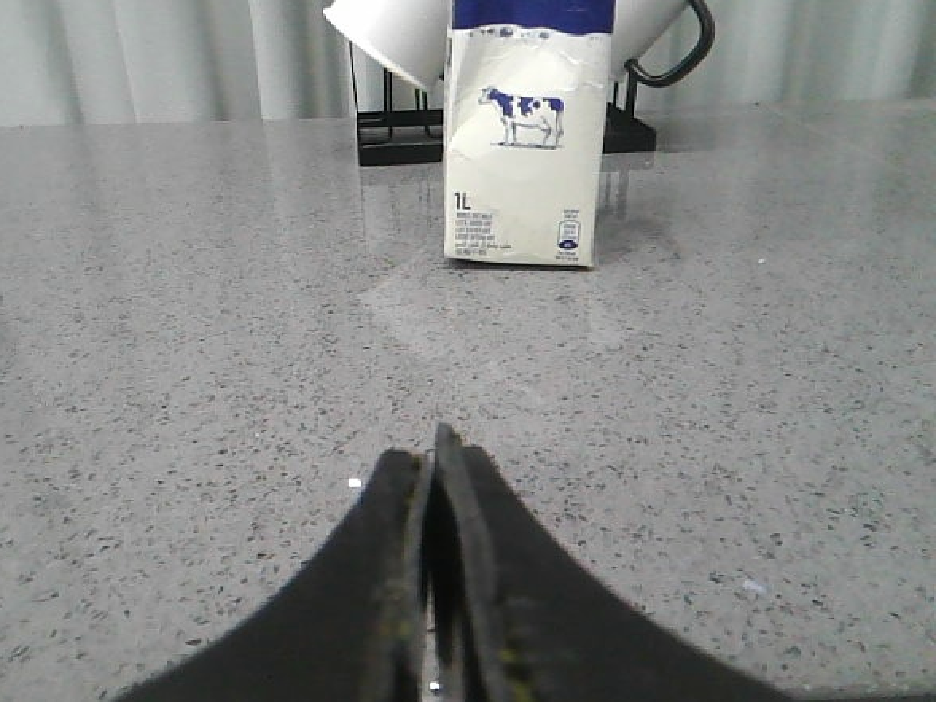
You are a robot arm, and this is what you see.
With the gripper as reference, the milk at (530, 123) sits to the right.
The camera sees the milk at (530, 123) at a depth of 35.4 cm.
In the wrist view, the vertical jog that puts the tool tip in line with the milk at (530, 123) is 3.2 cm up.
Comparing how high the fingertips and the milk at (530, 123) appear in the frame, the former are lower.
